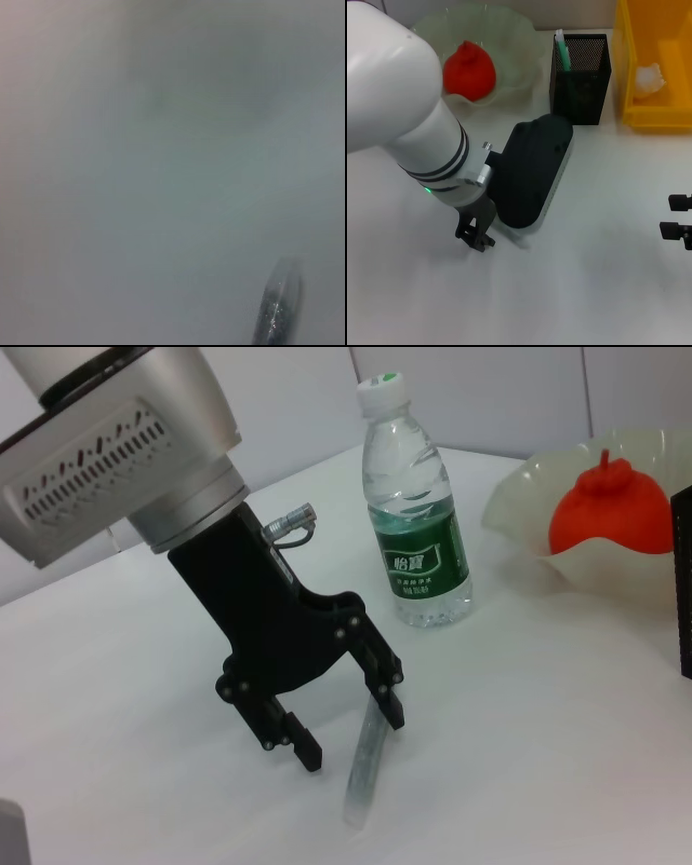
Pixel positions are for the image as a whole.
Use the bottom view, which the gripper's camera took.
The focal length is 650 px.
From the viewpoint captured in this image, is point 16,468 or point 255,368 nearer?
point 16,468

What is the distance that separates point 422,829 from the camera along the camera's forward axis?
0.330 m

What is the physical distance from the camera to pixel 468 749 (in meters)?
0.367

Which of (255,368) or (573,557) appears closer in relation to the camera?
(573,557)

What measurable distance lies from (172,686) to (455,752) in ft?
0.830

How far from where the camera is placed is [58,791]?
443 millimetres

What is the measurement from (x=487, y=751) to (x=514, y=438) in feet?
1.539

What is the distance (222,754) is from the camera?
42.7 cm

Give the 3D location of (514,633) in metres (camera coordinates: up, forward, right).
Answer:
(-0.018, 0.451, 0.110)

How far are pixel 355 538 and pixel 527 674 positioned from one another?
0.307 metres

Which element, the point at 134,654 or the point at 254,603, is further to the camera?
the point at 134,654

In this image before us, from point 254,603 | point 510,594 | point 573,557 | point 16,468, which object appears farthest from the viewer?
point 510,594

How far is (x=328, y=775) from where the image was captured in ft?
1.252

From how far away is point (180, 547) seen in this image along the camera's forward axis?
295mm

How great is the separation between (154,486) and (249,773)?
0.212m

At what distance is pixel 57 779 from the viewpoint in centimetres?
45.6

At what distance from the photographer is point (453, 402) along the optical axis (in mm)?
792

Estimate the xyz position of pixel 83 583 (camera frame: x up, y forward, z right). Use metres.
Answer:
(0.029, 0.789, -0.322)

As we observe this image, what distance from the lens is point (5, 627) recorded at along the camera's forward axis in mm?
735

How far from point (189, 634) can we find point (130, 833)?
0.231 metres

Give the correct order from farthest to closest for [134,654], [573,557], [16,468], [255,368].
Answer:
[255,368]
[134,654]
[573,557]
[16,468]

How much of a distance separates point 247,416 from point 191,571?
64.1 cm

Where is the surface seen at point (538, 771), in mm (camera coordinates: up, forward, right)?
(-85, 340, 95)
